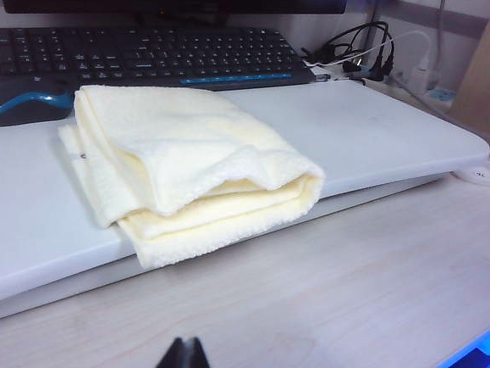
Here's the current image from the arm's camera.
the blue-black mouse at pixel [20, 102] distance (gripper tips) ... 14.2 in
